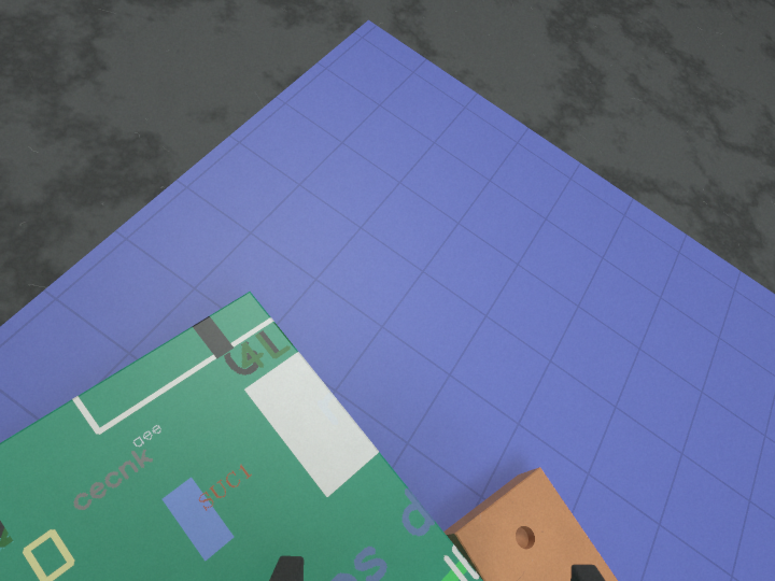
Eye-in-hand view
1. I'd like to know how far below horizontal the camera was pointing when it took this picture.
approximately 60°
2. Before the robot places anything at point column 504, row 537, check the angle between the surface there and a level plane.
approximately 0°
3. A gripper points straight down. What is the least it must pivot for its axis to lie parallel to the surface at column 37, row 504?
approximately 90°
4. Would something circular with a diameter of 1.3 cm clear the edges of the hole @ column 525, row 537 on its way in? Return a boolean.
false
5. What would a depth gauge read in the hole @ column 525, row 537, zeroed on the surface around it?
approximately 0.6 cm
